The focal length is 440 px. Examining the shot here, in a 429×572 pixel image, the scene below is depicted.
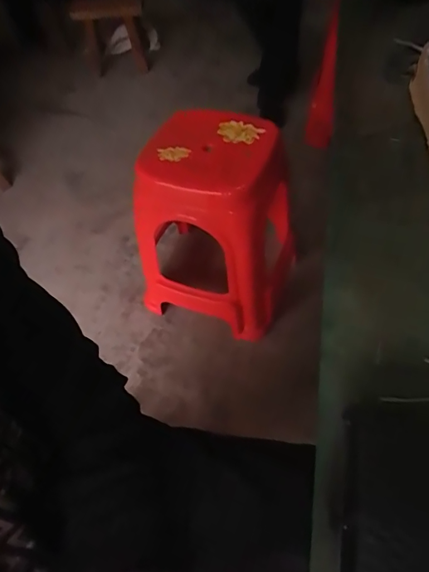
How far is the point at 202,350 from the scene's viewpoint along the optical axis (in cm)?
119.7

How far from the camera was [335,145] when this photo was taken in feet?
3.260

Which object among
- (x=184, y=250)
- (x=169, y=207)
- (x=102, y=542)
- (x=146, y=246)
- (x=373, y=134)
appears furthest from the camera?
(x=184, y=250)

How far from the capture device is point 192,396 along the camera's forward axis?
3.828 feet

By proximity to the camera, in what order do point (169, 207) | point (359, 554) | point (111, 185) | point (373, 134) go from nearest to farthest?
point (359, 554) → point (373, 134) → point (169, 207) → point (111, 185)

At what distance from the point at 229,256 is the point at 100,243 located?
0.661 meters

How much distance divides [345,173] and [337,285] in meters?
0.519

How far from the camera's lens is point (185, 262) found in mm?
1468

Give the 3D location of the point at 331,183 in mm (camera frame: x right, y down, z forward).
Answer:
(287, -252, 1087)

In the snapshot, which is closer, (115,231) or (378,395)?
(378,395)

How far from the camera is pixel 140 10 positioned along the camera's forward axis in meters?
1.851

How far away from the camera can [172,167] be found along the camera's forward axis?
997 millimetres

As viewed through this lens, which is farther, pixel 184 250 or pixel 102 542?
pixel 184 250

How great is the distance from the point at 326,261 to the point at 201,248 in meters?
0.825

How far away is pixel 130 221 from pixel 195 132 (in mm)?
557

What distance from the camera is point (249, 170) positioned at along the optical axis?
0.975 metres

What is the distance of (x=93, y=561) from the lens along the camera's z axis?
0.296m

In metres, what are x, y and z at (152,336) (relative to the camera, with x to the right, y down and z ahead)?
(-0.176, 0.144, 1.269)

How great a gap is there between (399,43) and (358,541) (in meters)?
0.853

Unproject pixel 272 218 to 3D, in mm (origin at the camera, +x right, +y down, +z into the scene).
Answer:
(169, -195, 1286)

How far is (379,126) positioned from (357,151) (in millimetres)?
133

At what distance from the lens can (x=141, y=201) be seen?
105.5cm

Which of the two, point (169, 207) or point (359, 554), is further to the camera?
point (169, 207)
